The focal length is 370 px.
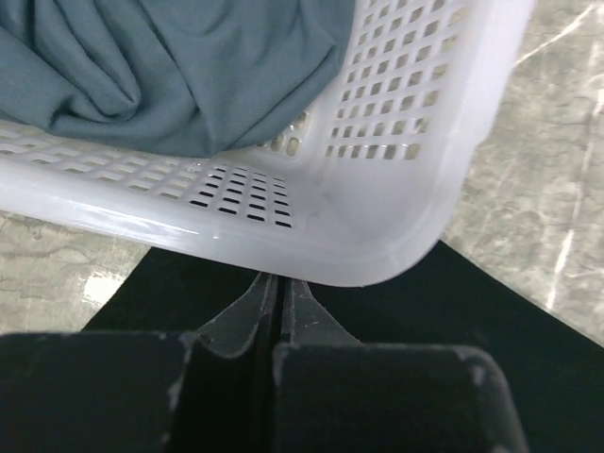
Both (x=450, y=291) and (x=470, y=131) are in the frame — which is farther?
(x=450, y=291)

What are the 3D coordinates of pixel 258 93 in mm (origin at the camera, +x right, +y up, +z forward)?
(-22, 70, 191)

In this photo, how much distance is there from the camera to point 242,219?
5.17 inches

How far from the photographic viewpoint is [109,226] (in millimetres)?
118

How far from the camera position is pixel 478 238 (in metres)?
0.249

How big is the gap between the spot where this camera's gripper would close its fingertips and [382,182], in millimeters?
56

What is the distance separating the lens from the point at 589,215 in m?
0.260

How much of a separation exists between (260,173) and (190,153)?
0.039m

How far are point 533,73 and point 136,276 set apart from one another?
11.16 inches

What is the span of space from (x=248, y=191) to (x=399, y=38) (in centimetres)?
9.9

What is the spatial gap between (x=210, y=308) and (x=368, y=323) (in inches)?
4.04

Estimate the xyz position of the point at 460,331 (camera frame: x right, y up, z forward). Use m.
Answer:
(0.111, -0.071, 0.255)

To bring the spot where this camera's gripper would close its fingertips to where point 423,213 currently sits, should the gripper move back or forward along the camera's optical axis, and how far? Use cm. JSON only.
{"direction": "back", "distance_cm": 1.8}

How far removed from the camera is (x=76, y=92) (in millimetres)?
165

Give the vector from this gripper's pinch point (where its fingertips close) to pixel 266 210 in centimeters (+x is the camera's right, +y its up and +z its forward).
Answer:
(-0.8, 2.5, 0.1)

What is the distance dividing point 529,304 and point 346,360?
0.282 metres

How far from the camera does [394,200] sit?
5.74 inches

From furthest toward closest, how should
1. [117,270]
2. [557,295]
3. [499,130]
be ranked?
[557,295], [499,130], [117,270]

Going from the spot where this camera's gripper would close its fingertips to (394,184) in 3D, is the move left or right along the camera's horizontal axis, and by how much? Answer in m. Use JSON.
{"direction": "right", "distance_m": 0.044}

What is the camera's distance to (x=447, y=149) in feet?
0.419

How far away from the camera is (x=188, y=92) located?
181 mm

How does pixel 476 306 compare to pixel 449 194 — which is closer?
pixel 449 194

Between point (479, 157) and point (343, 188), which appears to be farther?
point (479, 157)

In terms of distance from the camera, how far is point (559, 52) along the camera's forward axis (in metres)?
0.241

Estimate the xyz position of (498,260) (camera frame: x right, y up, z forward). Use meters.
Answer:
(0.137, -0.022, 0.254)

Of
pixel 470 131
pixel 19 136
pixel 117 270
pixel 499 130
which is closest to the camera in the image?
pixel 470 131
